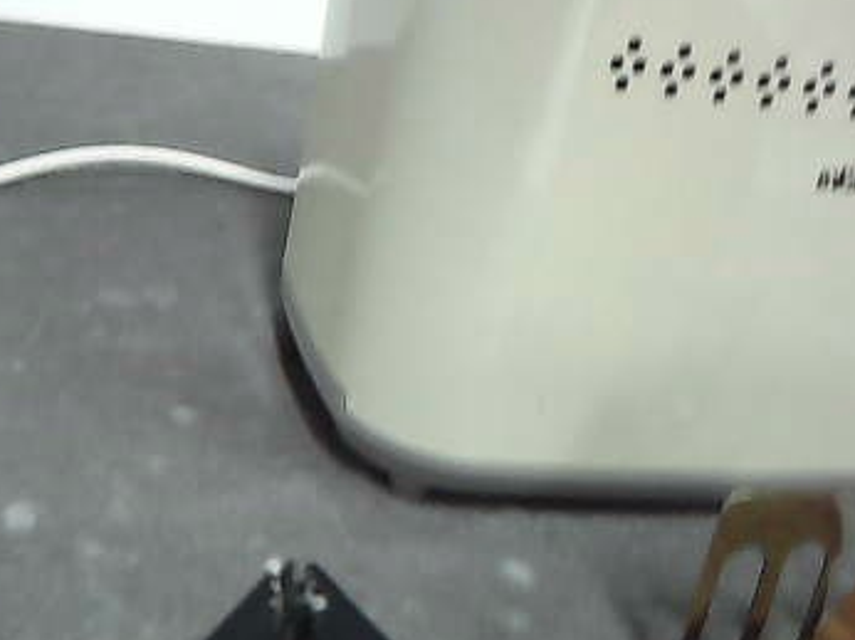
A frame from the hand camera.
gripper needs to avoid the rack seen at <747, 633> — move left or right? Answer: Left
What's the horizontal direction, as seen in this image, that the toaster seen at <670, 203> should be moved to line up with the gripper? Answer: Left
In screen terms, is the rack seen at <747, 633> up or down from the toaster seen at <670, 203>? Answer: Down
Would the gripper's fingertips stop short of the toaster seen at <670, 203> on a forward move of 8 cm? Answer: Yes
